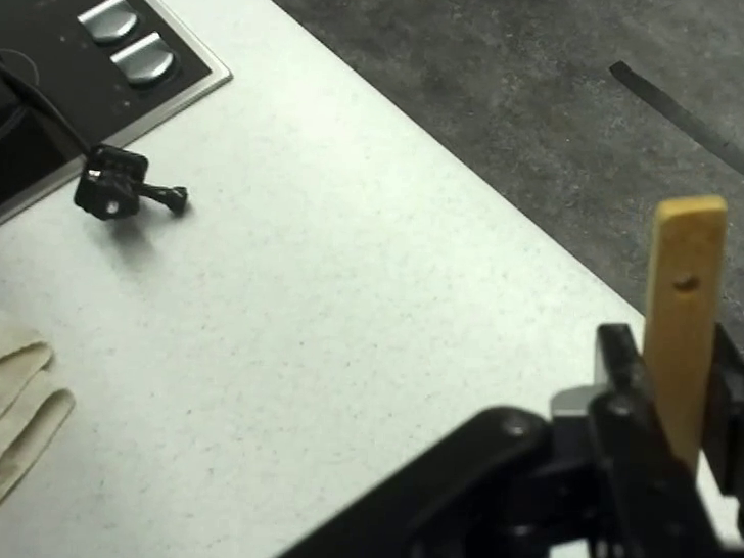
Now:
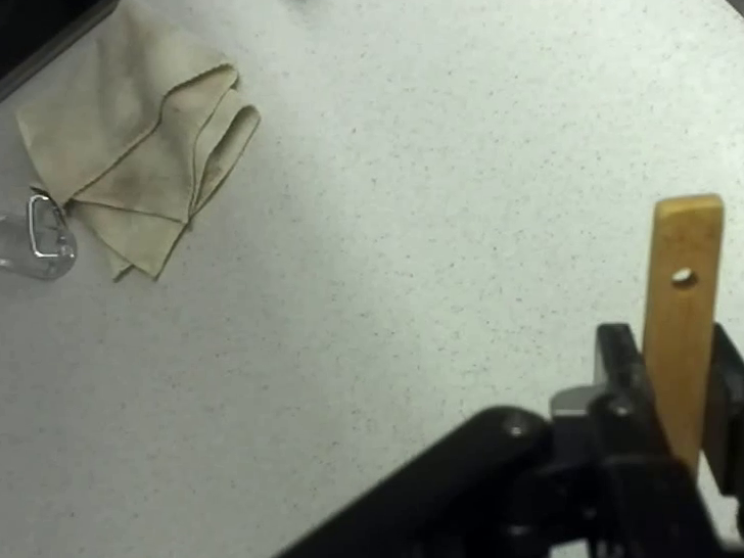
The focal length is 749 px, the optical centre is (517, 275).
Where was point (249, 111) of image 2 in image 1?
[62, 396]
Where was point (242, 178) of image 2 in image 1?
[43, 477]
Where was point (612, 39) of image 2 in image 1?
[474, 304]
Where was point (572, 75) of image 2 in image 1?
[435, 342]
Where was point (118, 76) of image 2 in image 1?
out of view
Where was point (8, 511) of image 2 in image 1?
out of view
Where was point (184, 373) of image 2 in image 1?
out of view
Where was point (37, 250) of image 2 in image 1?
out of view
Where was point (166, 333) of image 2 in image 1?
out of view
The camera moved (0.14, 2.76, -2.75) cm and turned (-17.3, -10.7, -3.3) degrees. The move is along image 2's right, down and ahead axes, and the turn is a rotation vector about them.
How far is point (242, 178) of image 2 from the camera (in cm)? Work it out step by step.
Match in image 1: (43, 477)
Lens distortion: small
Corrected for the turn = (43, 477) rotated by (17.3, 10.7, 3.3) degrees = (227, 218)
Disparity in y = 218 - 178 = 40 px
Pixels from centre = 218 - 275 = -57 px
Depth = (focal length · move down - pixels from centre · move ahead) / disparity = (749 · 2.76 - (-57) · (-2.75)) / 40 = (2067.24 - 156.75) / 40 = 1910.49 / 40 = 47.8 cm
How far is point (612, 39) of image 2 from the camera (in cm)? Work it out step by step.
Match in image 1: (474, 304)
Lens distortion: small
Corrected for the turn = (474, 304) rotated by (17.3, 10.7, 3.3) degrees = (622, 73)
Disparity in y = 73 - 39 = 34 px
Pixels from centre = 73 - 275 = -202 px
Depth = (focal length · move down - pixels from centre · move ahead) / disparity = (749 · 2.76 - (-202) · (-2.75)) / 34 = (2067.24 - 555.5) / 34 = 1511.74 / 34 = 44.5 cm
